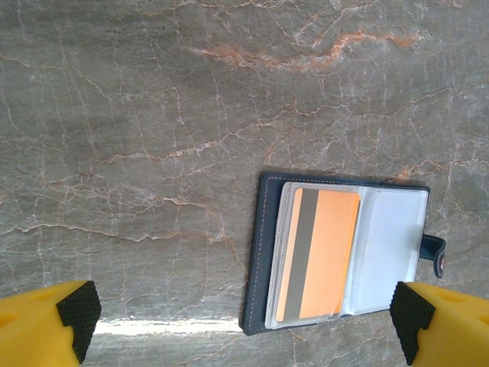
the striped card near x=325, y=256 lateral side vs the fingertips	Right.
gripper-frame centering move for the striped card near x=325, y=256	53 millimeters right, then 58 millimeters down.
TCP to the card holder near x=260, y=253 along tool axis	78 millimeters.
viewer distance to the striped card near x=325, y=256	199 millimeters.
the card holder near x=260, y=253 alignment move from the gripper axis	9 millimeters right, then 46 millimeters down.
